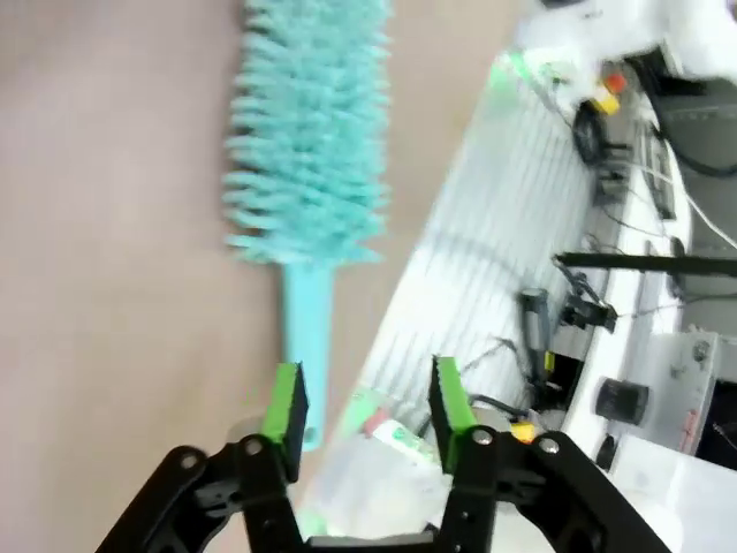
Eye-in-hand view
Prompt: Estimate, in the real 3D scene, the distance from pixel (486, 378) to pixel (625, 371).
Response: Close to 40.6cm.

Prompt: What's the depth of pixel (625, 371) in this frame?
Response: Around 80.4cm.

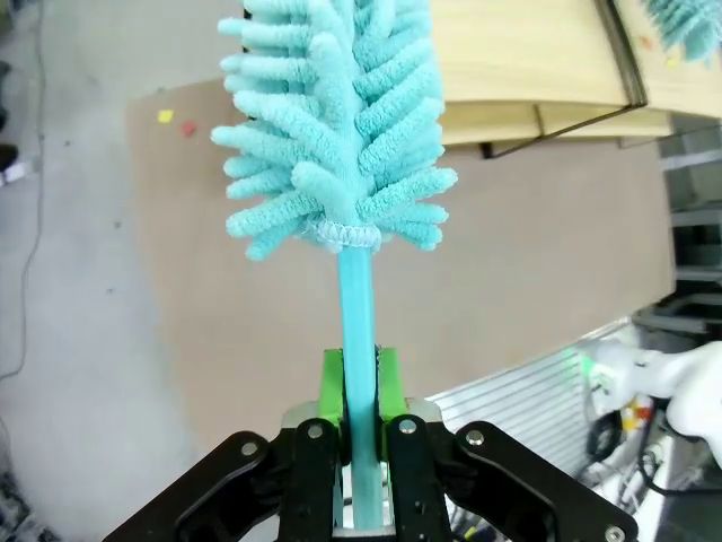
Prompt: Estimate, in the real 3D scene, the distance from pixel (188, 18) to pixel (70, 220).
Response: Close to 94.8cm.

Prompt: What's the depth of pixel (65, 513) in this frame?
Response: Around 124.0cm.

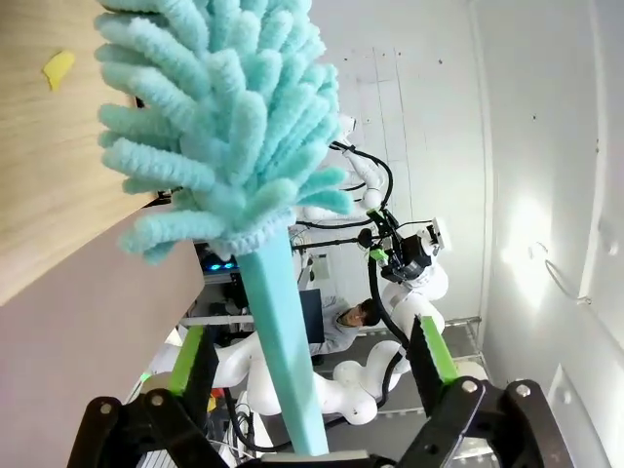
Prompt: Estimate, in the real 3D scene, the distance from pixel (431, 129) to pixel (532, 309).
Response: Close to 187.1cm.

Prompt: What's the depth of pixel (436, 223) in this frame?
Response: Around 72.8cm.

